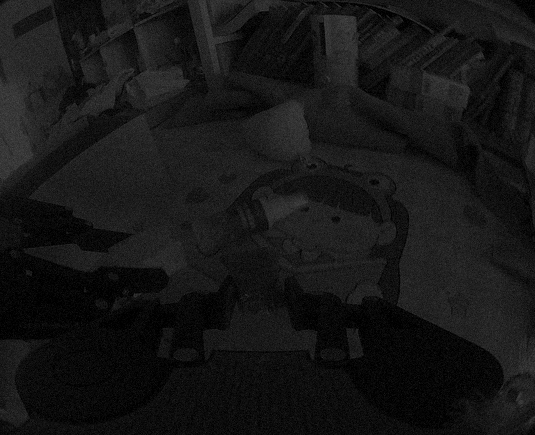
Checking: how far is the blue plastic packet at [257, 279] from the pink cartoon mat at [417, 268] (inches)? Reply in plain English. Straight-line distance, the blue plastic packet at [257, 279] to the pink cartoon mat at [417, 268]: 6.5 inches.
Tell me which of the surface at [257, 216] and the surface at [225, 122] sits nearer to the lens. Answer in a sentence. Of the surface at [257, 216] and the surface at [225, 122], nearest the camera position is the surface at [257, 216].
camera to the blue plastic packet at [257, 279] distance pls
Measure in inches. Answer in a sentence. The blue plastic packet at [257, 279] is at a depth of 5.1 inches.
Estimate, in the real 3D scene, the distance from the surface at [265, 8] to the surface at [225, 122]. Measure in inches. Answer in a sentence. The surface at [265, 8] and the surface at [225, 122] sit about 11.6 inches from each other.
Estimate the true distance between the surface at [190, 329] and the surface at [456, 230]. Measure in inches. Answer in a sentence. The distance of the surface at [190, 329] from the surface at [456, 230] is about 11.3 inches.
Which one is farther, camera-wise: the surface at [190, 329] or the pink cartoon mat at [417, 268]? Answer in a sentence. Of the surface at [190, 329] and the pink cartoon mat at [417, 268], the one farther from the camera is the pink cartoon mat at [417, 268].
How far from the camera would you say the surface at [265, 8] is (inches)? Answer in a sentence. The photo places the surface at [265, 8] at a depth of 15.8 inches.
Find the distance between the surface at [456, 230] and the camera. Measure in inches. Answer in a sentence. The estimated depth of the surface at [456, 230] from the camera is 8.5 inches.
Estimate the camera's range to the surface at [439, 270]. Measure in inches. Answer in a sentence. The distance from the camera to the surface at [439, 270] is 7.5 inches.
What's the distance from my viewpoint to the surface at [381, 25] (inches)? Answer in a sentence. The z-distance from the camera to the surface at [381, 25] is 11.9 inches.
